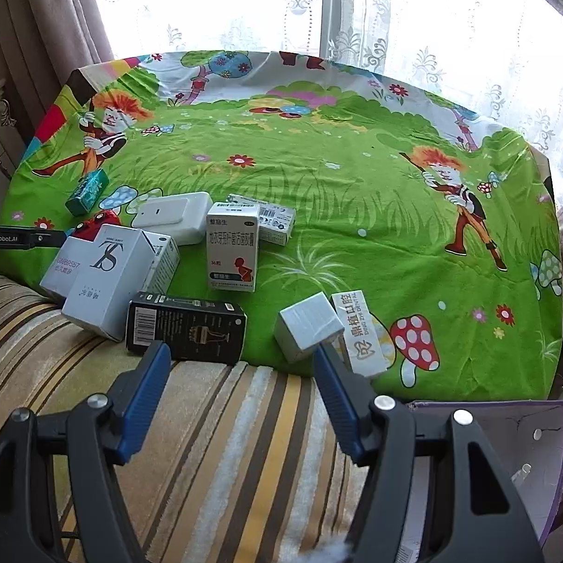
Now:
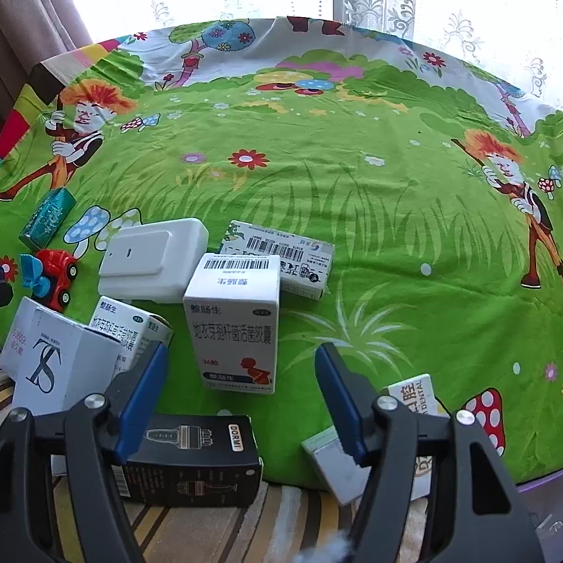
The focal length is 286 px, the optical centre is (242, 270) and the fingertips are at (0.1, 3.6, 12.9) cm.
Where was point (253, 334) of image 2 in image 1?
[243, 239]
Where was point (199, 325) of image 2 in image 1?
[213, 233]
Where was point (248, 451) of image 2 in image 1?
[237, 311]
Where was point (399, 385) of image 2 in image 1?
[339, 295]
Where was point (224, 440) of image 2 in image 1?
[222, 306]
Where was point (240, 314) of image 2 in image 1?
[237, 225]
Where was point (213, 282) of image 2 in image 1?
[222, 209]
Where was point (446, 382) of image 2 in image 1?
[378, 304]
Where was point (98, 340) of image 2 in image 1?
[145, 244]
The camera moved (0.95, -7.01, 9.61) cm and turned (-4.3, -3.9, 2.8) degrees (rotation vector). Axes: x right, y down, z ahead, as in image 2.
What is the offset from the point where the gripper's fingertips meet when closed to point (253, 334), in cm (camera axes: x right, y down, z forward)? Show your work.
Same point in image 1: (243, 239)
Lens distortion: small
Corrected for the turn = (243, 239) rotated by (4.3, 3.9, -2.8) degrees = (261, 216)
Parallax in y = 216 - 334 = -118 px
Pixels from centre = 216 - 270 = -54 px
Depth = (focal length * move down - pixels from centre * move ahead) / parallax = (286 * (-7.01) - (-54) * 9.61) / (-118) = (-2004.86 - (-518.94)) / (-118) = -1485.92 / (-118) = 12.6 cm
Right of the camera = (x - centre x) * depth / focal length = (253 - 242) * 12.6 / 286 = 0.5 cm
Down from the camera = (y - centre y) * depth / focal length = (334 - 270) * 12.6 / 286 = 2.8 cm
From the fingertips = (right, down, depth) - fingertips = (0.5, 2.8, 12.6) - (0.1, 3.6, 12.9) = (0.4, -0.8, -0.3) cm
Is that point where the fingertips would close? yes
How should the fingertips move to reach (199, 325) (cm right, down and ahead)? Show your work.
Same point in image 1: (213, 233)
Lens distortion: small
Corrected for the turn = (213, 233) rotated by (4.3, 3.9, -2.8) degrees = (230, 212)
Parallax in y = 212 - 325 = -113 px
Pixels from centre = 212 - 270 = -58 px
Depth = (focal length * move down - pixels from centre * move ahead) / parallax = (286 * (-7.01) - (-58) * 9.61) / (-113) = (-2004.86 - (-557.38)) / (-113) = -1447.48 / (-113) = 12.8 cm
Right of the camera = (x - centre x) * depth / focal length = (199 - 242) * 12.8 / 286 = -1.9 cm
Down from the camera = (y - centre y) * depth / focal length = (325 - 270) * 12.8 / 286 = 2.5 cm
From the fingertips = (right, down, depth) - fingertips = (-1.9, 2.5, 12.8) - (0.1, 3.6, 12.9) = (-2.0, -1.1, -0.1) cm
Is that point where the fingertips would close? maybe
